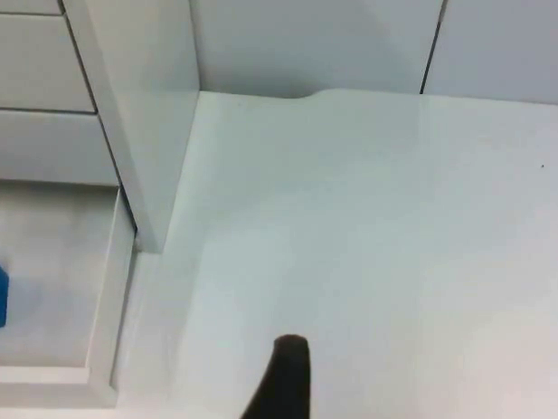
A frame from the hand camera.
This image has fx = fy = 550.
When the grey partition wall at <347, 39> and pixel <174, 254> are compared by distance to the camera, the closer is pixel <174, 254>.
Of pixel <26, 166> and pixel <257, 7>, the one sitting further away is pixel <257, 7>.
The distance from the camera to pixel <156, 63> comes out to 469 millimeters.
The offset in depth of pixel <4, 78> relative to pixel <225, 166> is -233 millimeters.
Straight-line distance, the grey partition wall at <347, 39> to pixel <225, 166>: 200 millimeters.
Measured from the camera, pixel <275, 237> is 548 millimeters away.
